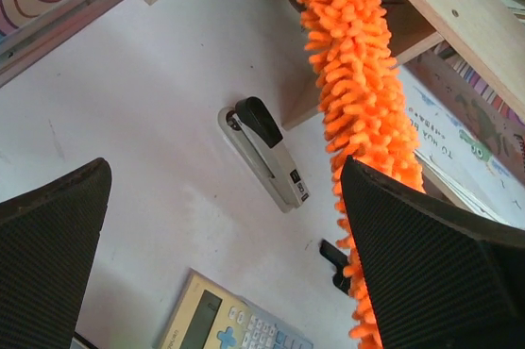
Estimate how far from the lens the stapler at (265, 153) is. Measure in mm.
442 millimeters
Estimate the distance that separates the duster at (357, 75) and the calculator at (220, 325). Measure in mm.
269 millimeters
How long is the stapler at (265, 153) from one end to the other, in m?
0.144 meters
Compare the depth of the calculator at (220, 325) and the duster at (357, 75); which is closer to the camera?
the duster
